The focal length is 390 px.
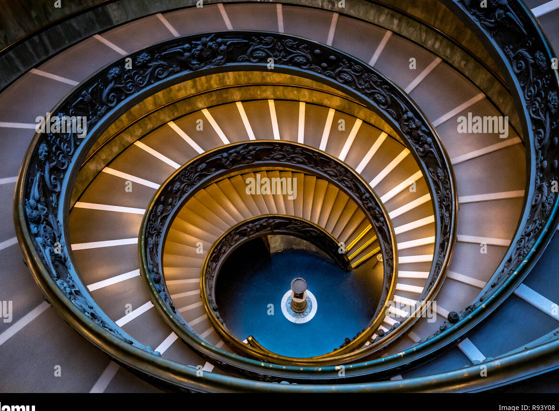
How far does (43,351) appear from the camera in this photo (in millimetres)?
3421

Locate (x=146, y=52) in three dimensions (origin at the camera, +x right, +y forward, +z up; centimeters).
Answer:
(-228, 667, 261)

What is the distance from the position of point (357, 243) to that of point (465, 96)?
4.86m

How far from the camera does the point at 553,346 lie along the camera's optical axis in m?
2.45

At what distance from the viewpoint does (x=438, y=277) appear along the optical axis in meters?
5.56

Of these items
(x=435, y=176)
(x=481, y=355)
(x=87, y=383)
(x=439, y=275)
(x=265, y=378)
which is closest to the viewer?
(x=87, y=383)

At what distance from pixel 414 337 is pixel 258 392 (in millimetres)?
3822

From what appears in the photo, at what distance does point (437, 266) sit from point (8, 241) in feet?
18.7

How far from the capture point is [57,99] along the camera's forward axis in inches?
236

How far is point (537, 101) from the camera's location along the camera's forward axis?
475 cm

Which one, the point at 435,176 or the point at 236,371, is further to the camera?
the point at 435,176

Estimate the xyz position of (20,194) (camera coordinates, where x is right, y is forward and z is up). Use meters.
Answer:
(-2.80, 4.19, 0.12)

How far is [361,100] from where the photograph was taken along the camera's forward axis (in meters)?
7.57

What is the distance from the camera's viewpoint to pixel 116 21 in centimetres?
741

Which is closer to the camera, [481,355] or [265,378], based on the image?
[481,355]

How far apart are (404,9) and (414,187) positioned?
3489 millimetres

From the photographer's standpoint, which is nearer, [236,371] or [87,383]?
[87,383]

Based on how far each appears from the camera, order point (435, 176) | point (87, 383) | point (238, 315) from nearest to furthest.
point (87, 383) < point (435, 176) < point (238, 315)

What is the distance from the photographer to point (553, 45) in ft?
16.8

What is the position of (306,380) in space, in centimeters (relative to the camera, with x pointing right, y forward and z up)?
(29, 429, -192)

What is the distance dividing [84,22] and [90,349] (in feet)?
20.1

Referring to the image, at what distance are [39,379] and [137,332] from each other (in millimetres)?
2351

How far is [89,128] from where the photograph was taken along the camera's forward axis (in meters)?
6.13
